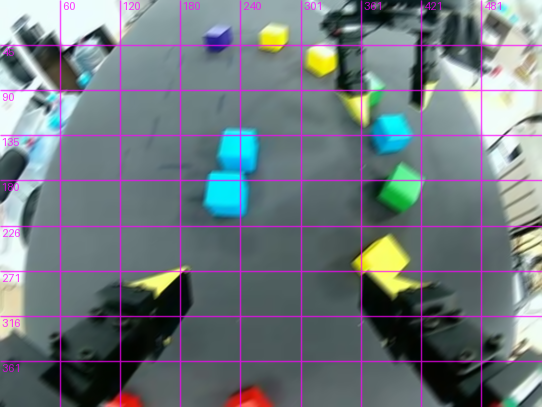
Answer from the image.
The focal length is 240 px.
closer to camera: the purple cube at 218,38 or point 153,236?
point 153,236
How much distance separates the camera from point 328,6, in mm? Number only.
363
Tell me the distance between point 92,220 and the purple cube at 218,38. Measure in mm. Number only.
305
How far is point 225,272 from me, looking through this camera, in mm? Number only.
200
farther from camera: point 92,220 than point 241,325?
yes
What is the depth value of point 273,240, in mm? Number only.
209
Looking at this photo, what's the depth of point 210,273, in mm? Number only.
200
